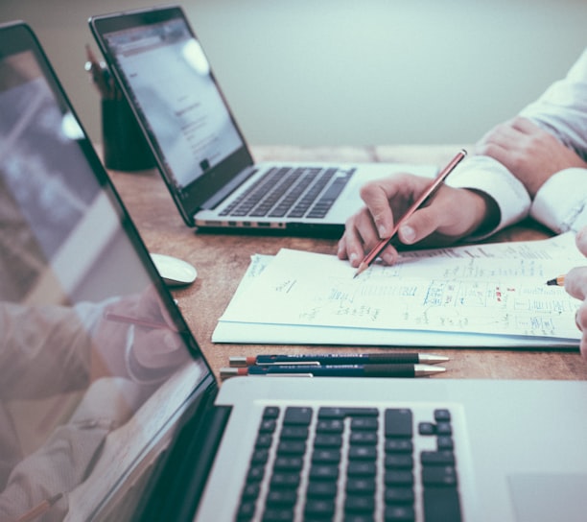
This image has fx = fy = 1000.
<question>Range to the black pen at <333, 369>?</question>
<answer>~628 mm</answer>
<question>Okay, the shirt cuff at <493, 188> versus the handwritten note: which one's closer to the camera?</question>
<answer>The handwritten note</answer>
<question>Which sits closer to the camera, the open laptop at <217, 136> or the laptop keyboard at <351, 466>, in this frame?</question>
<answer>The laptop keyboard</answer>
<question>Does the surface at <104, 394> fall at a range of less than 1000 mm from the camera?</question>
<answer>Yes</answer>
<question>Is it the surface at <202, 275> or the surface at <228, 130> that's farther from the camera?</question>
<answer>The surface at <228, 130></answer>
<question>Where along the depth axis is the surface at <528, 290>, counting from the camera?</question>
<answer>~715 mm</answer>
